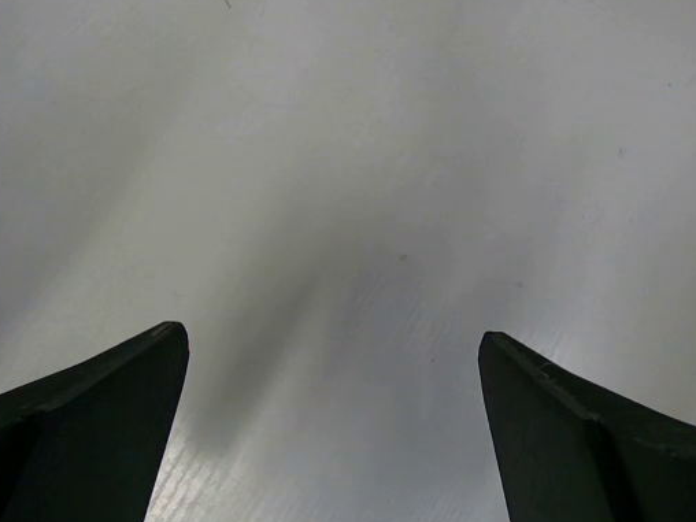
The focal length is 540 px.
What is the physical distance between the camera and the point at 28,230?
0.805 feet

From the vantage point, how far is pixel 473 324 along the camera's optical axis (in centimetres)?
26.5

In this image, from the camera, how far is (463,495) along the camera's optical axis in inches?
9.69

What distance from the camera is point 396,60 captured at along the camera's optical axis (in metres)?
0.290

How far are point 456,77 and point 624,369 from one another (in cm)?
17.6

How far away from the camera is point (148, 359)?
0.122m

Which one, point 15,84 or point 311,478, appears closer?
point 311,478

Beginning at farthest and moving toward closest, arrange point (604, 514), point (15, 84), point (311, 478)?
point (15, 84) > point (311, 478) > point (604, 514)

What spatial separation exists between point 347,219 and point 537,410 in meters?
0.175

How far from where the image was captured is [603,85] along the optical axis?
305 millimetres

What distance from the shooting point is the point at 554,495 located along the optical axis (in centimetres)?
9.4

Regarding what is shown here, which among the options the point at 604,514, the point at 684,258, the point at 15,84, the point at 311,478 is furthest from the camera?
the point at 684,258

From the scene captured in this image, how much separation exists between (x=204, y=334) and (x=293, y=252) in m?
0.057

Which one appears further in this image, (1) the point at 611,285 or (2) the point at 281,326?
(1) the point at 611,285

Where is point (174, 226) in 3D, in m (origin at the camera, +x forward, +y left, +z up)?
(0.255, 0.082, 0.016)

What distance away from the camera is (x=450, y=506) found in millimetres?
244

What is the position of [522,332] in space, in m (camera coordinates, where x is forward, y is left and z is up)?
(0.267, -0.087, -0.036)

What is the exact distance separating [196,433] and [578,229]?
0.710ft

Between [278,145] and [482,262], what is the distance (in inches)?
4.64

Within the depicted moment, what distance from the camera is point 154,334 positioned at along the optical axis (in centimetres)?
13.4

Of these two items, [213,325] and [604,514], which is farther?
[213,325]

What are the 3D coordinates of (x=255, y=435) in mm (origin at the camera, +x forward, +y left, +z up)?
(240, 42, -78)

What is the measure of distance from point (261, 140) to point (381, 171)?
0.062 m
